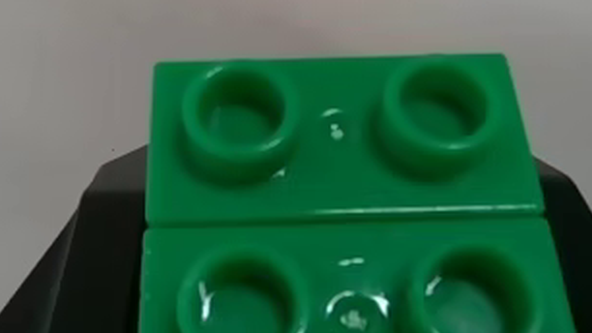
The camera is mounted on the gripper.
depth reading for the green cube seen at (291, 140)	7 cm
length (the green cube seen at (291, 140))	4 cm
